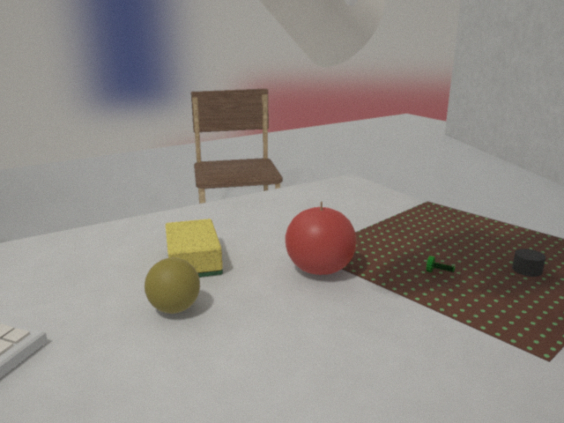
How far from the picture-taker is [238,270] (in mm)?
592

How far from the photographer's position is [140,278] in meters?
0.572

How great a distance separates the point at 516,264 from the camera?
58.8 centimetres

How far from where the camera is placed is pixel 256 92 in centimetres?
268.1

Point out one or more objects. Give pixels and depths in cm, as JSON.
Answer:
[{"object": "cap", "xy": [529, 263], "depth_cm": 57.6}, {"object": "ball", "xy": [172, 285], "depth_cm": 47.3}, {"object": "bolt", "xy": [438, 266], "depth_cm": 58.0}, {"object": "sponge", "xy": [196, 245], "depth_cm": 57.2}]

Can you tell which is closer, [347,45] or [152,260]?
[347,45]

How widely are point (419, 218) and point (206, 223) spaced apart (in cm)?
31.9

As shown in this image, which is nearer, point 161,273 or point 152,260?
point 161,273

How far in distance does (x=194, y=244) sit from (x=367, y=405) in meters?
0.276

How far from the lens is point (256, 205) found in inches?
31.40

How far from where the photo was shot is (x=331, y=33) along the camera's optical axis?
1.156 ft

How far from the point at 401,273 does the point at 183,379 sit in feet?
0.952

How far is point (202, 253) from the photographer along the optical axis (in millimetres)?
563

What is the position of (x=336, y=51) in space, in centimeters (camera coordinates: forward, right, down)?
(36.5, 3.9, -11.7)

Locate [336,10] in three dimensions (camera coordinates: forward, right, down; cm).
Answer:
(34.1, 3.7, -13.8)

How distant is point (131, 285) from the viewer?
55.4cm

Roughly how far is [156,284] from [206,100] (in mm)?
2290
